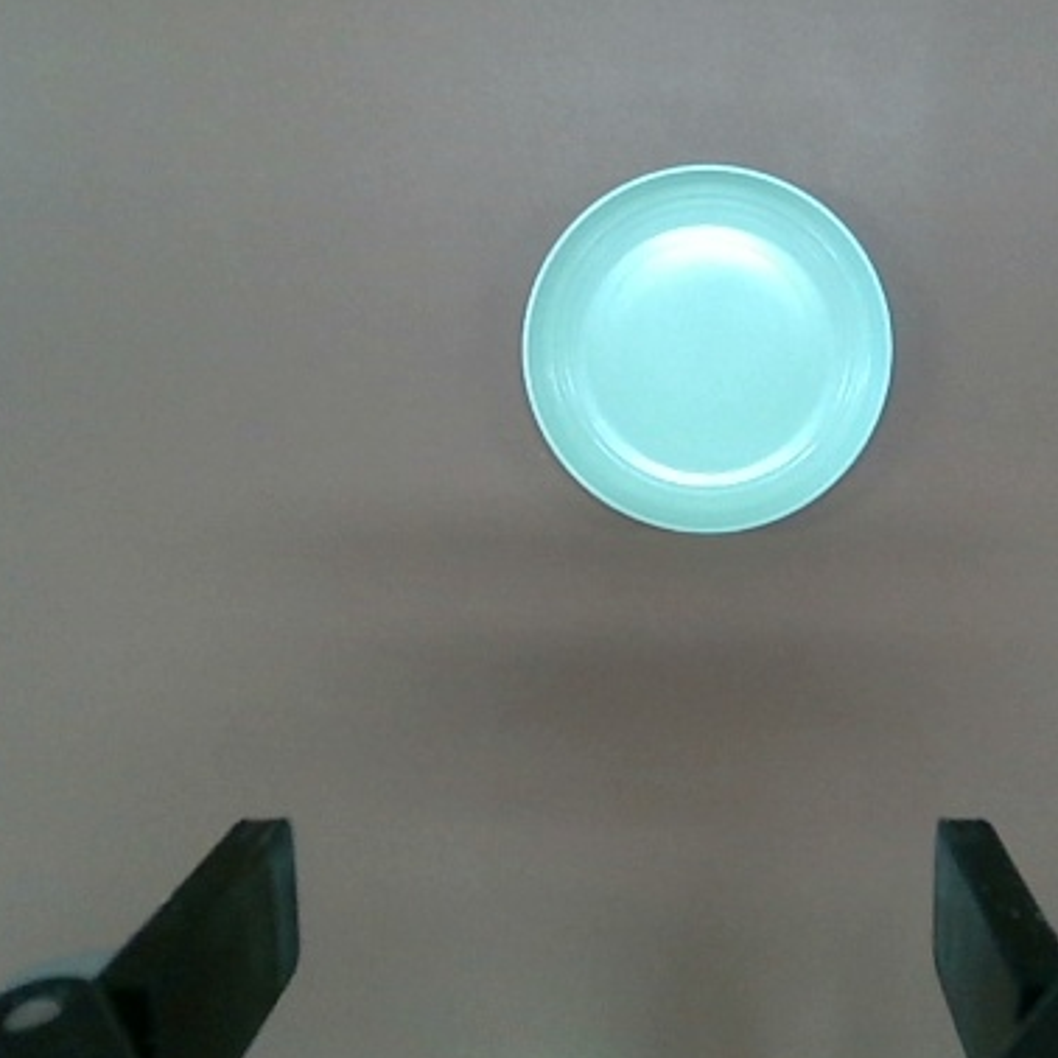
> What's the blue plate at (x=706, y=334)'s width in cm? Return JSON.
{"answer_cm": 19.6}
> What's the distance from my viewpoint to the blue plate at (x=706, y=334) in cm? Return JSON.
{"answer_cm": 59.8}
